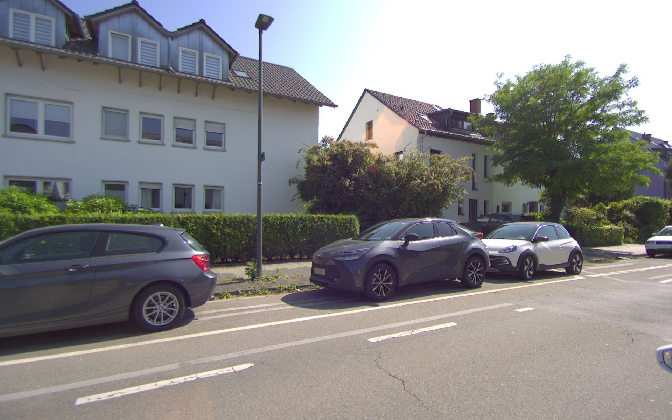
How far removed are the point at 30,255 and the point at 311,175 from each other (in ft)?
37.6

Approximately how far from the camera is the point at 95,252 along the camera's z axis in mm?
4381

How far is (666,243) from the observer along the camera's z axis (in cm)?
1501

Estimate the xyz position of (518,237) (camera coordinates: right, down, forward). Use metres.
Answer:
(4.74, 0.62, 9.07)

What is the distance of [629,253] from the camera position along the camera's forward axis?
47.2 feet

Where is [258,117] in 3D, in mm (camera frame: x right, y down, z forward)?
(-1867, -2113, 7999)

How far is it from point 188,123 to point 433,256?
587 inches

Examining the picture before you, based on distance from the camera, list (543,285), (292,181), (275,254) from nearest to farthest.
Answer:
(543,285)
(275,254)
(292,181)

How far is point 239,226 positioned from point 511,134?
16122 millimetres

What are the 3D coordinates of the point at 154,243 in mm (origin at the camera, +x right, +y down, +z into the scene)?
(-2539, 415, 4758)

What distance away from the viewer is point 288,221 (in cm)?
1103

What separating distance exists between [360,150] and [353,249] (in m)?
8.95

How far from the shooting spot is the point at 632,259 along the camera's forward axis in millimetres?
12303

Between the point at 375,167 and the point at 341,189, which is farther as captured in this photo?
the point at 375,167

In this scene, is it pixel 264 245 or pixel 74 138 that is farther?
pixel 74 138

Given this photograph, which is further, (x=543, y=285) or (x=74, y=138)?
(x=74, y=138)

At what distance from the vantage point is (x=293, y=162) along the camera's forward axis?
56.5 feet

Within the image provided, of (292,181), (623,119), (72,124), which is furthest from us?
(623,119)

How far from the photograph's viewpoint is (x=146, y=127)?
46.8 ft

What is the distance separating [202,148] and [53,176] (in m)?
6.09

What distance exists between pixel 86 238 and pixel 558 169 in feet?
67.7

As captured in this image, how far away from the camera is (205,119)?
50.2 feet

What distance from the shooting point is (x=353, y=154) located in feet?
47.5
